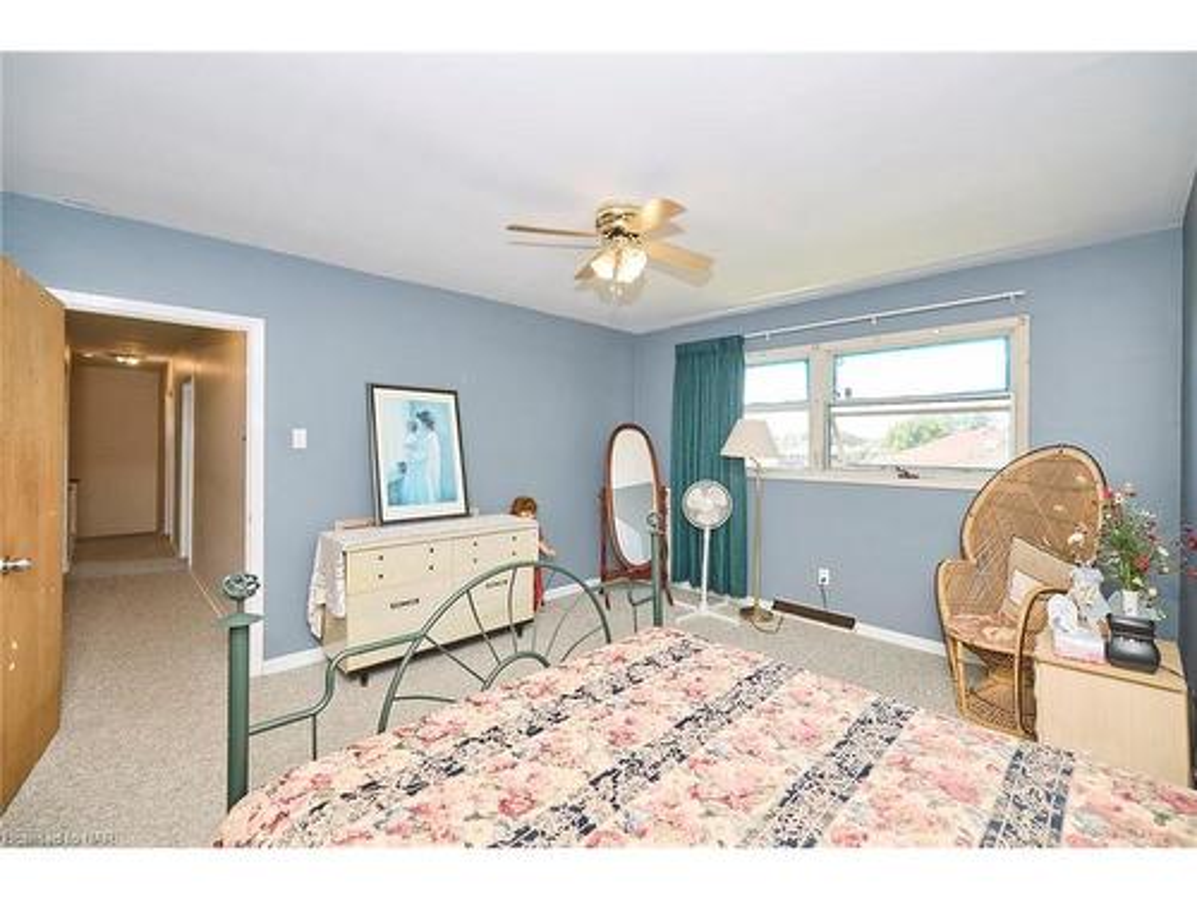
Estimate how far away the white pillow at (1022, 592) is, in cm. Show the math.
Opposite edges: (1032, 576), (1003, 609)
Physical size ≈ 22.3 cm
Size in pixels = sqrt((1032 - 1003)^2 + (609 - 576)^2) = 44 px
Focal length ≈ 520 px
Depth = focal length * physical size / size in pixels = 520 * 22.3 / 44 = 263.5 cm
